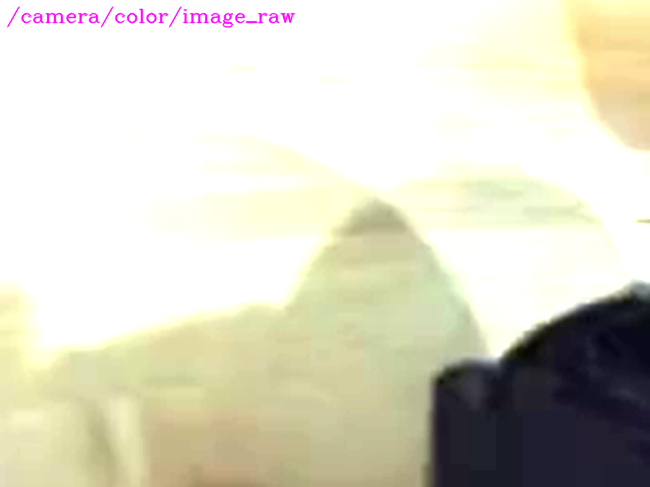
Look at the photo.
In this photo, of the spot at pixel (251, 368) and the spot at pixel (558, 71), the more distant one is the spot at pixel (558, 71).
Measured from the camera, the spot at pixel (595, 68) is 0.452 metres away.
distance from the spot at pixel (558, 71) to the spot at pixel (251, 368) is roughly 0.164 metres
